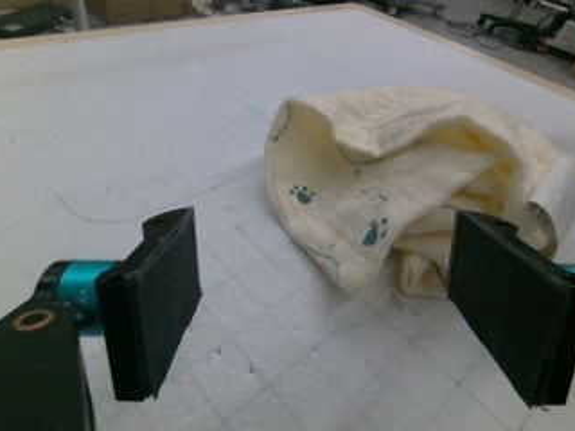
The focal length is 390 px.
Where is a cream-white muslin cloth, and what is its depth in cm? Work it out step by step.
Location: (387, 157)
Edges: (270, 192), (532, 192)
Apparent size = 532 - 270 = 262 px
Physical size ≈ 11.9 cm
Depth = focal length * physical size / apparent size = 390 * 11.9 / 262 = 17.7 cm
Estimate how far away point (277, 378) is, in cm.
14.5
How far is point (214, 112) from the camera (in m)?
0.281
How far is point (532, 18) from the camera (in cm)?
315.9
